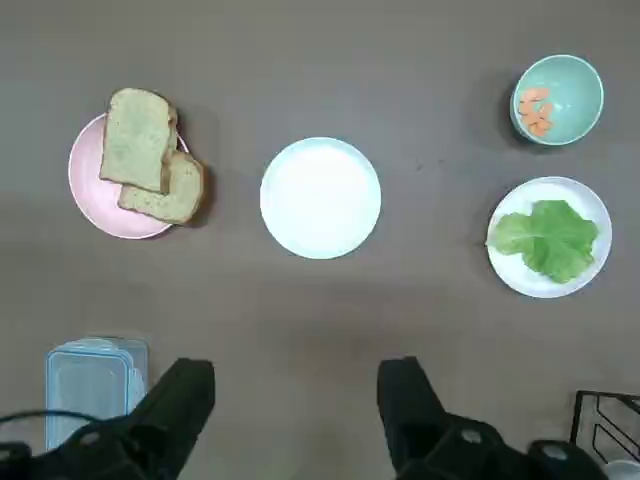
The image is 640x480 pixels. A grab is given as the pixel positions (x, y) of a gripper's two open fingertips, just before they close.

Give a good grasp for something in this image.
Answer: [[528, 60], [540, 90]]

